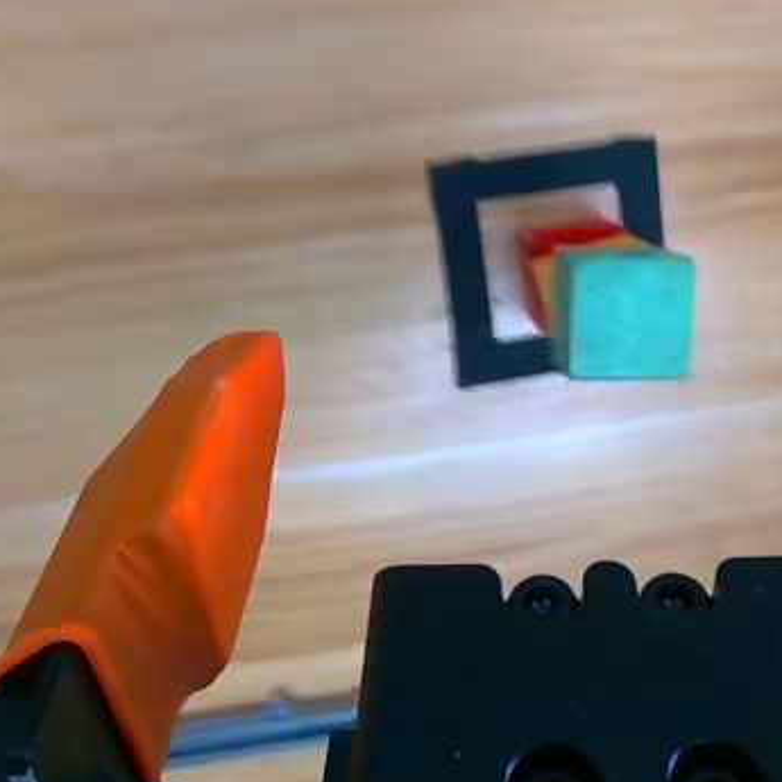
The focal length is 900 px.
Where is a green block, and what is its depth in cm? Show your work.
Location: (624, 300)
Edge pixels: (554, 313), (692, 313)
Size in pixels = 692 - 554 = 138 px
Actual size ~ 4.7 cm
Depth = focal length * actual size / size in pixels = 900 * 4.7 / 138 = 30.7 cm
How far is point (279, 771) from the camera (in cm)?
42.8
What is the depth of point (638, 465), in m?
0.418
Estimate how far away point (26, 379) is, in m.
0.388
